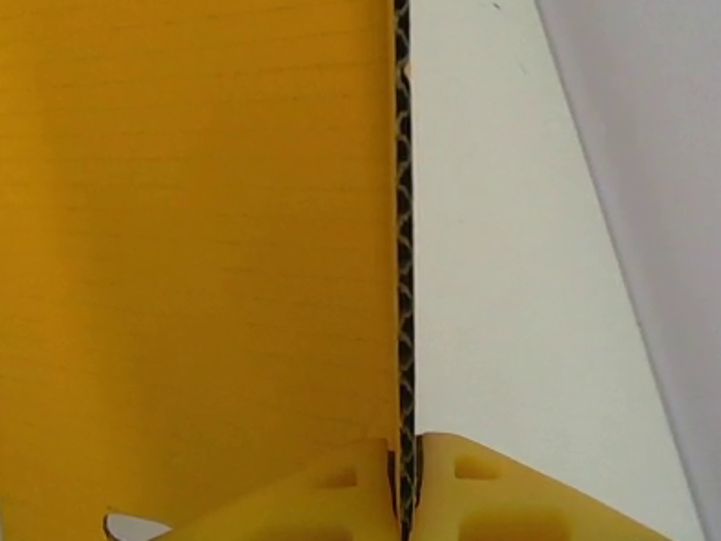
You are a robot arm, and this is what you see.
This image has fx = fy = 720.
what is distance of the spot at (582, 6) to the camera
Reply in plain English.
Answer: The spot at (582, 6) lies at roughly 0.466 meters from the camera.
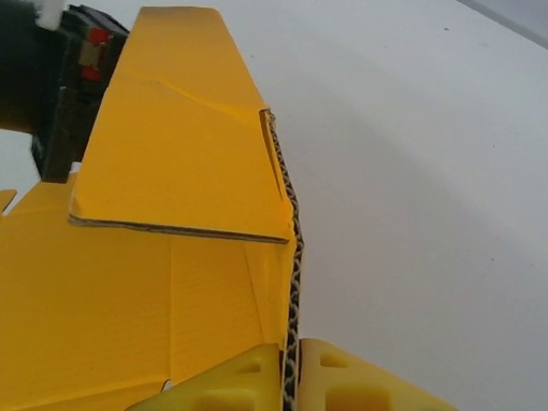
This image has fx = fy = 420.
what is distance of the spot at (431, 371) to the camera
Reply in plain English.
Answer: The spot at (431, 371) lies at roughly 0.267 meters from the camera.
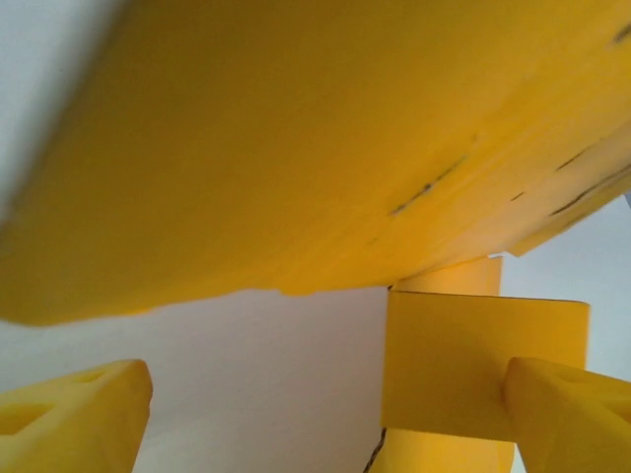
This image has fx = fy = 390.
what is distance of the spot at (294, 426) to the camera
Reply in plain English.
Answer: The spot at (294, 426) lies at roughly 0.169 meters from the camera.
